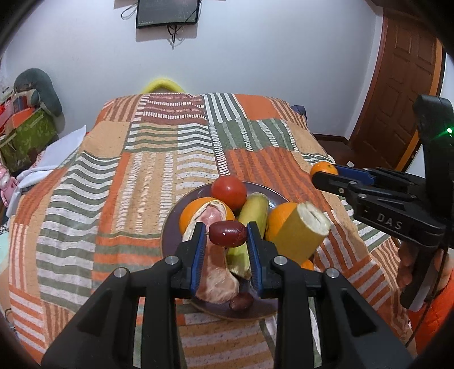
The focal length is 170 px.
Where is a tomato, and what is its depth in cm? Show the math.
Pixel: (227, 188)
Edges: (215, 180), (245, 201)
Apparent size = √((245 − 215)² + (201 − 180)²) = 37 px
Physical size ≈ 4.8 cm
Depth = focal length × physical size ÷ apparent size = 170 × 4.8 ÷ 37 = 22.1 cm
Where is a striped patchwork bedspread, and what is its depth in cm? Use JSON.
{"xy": [95, 217], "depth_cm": 19.3}
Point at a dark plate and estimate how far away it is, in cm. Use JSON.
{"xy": [260, 309], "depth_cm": 14.5}
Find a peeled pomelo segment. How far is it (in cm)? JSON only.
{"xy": [306, 227], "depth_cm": 11.3}
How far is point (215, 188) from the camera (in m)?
0.224
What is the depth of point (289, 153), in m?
0.384
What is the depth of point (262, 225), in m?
0.196
